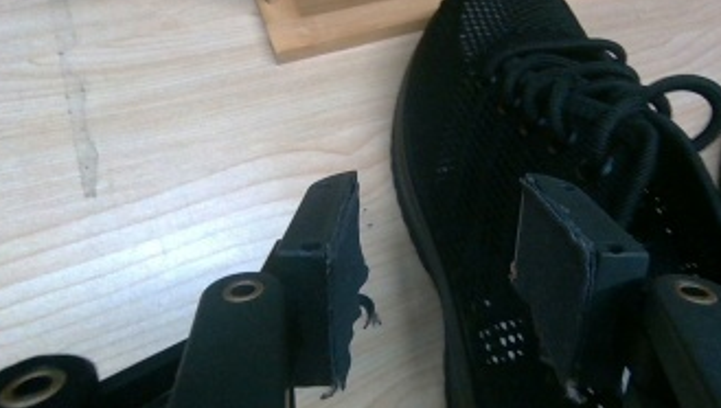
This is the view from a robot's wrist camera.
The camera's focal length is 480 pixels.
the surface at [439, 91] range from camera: 201 mm
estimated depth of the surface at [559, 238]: 82 mm
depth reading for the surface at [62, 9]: 277 mm
